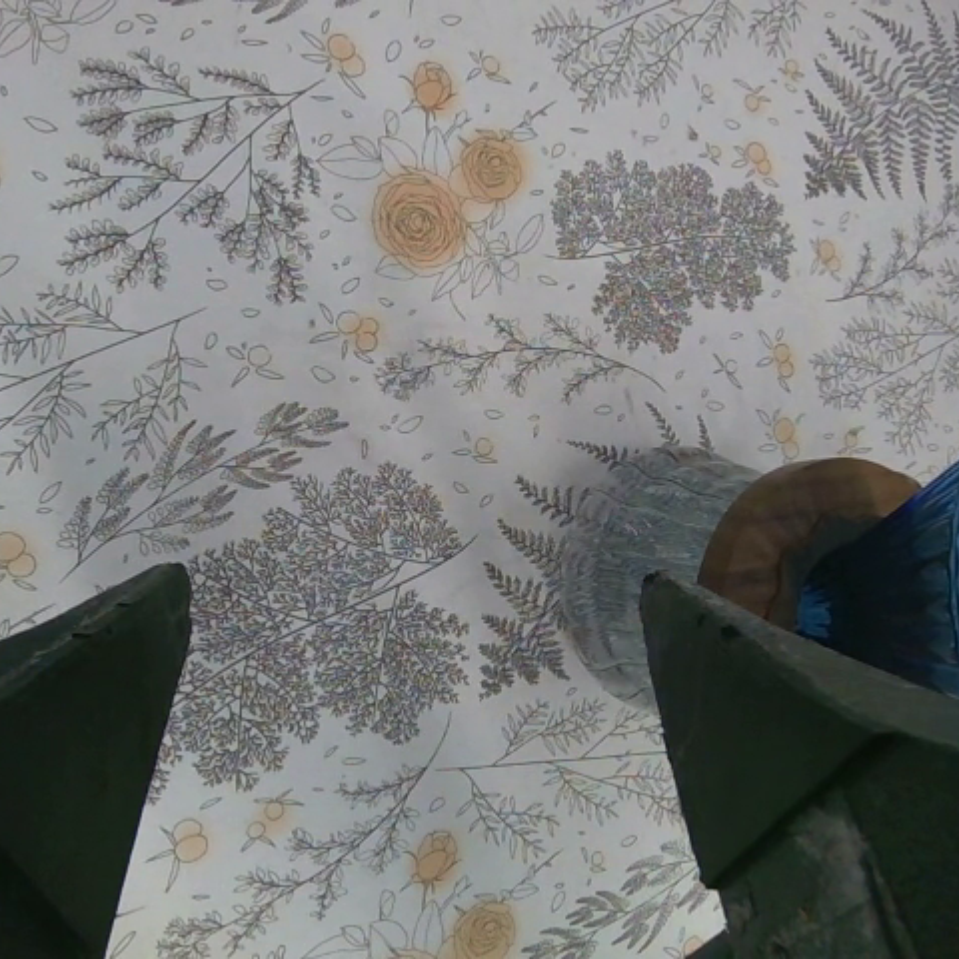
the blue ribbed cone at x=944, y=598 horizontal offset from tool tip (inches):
4.7 to the right
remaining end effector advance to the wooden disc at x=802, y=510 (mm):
63
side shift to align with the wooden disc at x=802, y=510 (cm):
11.5 to the right
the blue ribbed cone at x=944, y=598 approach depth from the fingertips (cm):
1.3
